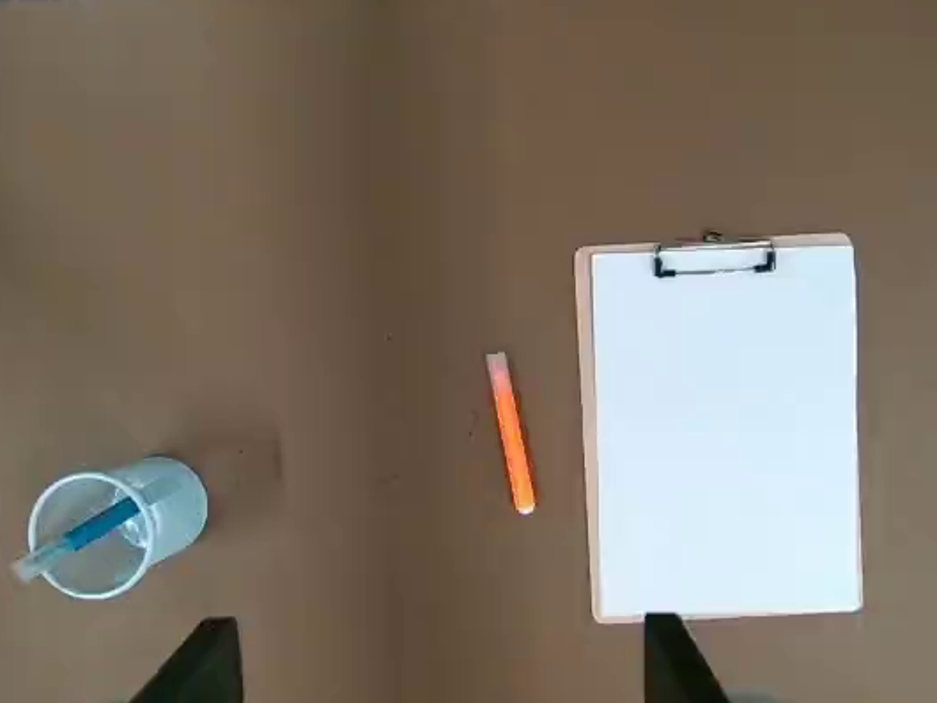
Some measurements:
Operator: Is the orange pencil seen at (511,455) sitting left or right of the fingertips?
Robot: right
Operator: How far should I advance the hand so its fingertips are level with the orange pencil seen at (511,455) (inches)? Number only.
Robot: 15.7
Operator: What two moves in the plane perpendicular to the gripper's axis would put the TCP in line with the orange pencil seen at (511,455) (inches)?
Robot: right 1.1 / down 2.2
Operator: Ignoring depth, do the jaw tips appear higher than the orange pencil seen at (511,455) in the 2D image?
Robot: no
